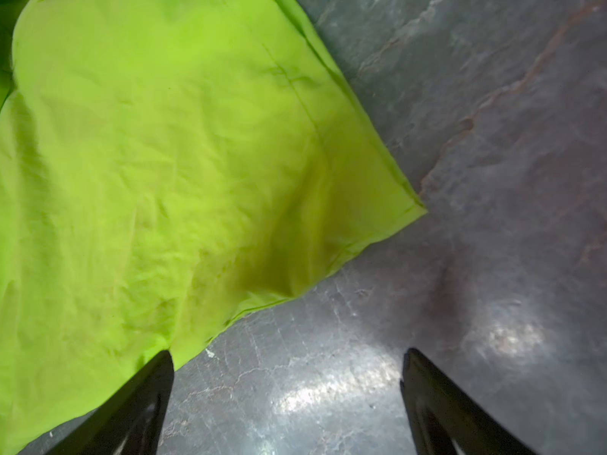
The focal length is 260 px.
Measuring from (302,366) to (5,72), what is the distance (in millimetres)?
324

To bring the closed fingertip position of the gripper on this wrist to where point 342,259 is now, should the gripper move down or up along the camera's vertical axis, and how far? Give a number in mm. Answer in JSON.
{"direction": "up", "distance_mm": 33}

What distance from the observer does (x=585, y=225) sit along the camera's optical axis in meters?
0.102

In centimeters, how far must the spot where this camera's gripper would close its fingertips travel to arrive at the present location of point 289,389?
6.3

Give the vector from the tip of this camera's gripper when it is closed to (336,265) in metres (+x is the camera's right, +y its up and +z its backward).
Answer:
(0.025, 0.030, -0.037)

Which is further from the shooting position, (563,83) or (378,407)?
(378,407)

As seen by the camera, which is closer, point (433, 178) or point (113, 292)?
point (433, 178)

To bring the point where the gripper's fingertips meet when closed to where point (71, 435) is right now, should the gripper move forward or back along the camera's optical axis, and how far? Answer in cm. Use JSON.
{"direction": "back", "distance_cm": 3.8}

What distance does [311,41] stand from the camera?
0.421ft

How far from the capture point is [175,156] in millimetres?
156

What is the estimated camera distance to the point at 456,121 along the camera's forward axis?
0.113 m

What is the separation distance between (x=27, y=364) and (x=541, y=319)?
353 millimetres

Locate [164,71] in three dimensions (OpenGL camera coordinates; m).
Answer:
(-0.089, 0.093, -0.154)

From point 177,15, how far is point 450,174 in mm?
174

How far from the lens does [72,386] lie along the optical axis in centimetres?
19.5

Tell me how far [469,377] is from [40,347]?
12.02 inches

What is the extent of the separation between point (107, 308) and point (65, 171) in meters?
0.105

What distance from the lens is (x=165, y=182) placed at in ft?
0.522

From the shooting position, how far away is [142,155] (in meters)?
0.163

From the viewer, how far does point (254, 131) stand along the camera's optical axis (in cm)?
14.0

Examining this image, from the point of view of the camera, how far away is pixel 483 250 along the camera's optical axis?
11.3 cm

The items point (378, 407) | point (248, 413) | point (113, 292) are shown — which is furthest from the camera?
point (113, 292)

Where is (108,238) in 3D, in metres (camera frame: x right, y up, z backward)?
(-0.143, -0.007, -0.176)

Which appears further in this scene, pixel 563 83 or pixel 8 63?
pixel 8 63

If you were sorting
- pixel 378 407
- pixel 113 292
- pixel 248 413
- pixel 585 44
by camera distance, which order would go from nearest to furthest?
pixel 585 44 < pixel 378 407 < pixel 248 413 < pixel 113 292

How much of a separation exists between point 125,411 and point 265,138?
12.0 cm

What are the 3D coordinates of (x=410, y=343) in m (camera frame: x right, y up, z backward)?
(0.049, -0.050, -0.124)
